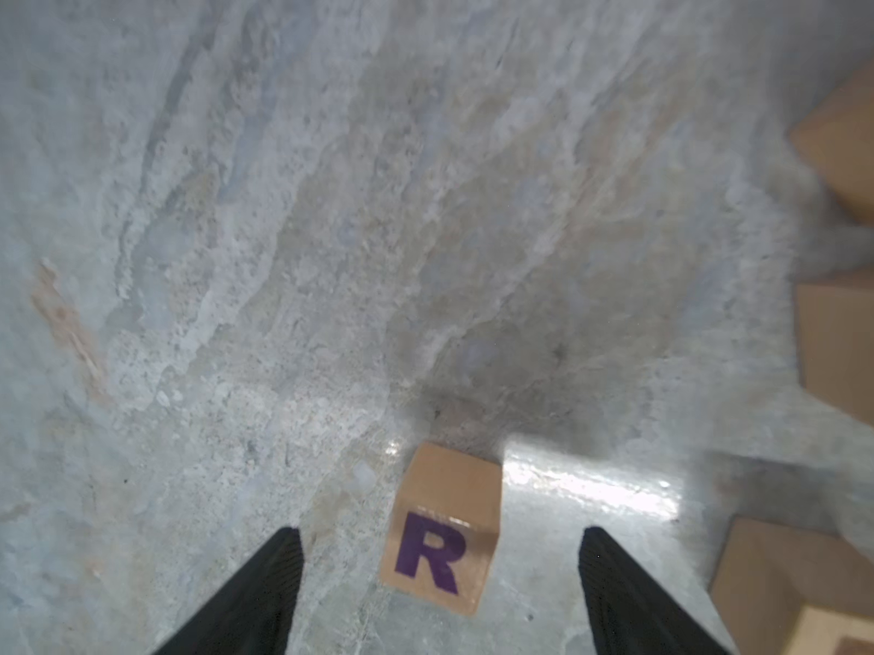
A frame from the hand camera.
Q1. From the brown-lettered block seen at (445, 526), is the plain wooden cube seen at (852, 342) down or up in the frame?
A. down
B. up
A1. B. up

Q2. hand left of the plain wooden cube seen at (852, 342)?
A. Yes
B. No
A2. A. Yes

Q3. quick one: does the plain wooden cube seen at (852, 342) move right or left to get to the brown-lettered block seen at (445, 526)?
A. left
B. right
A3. A. left

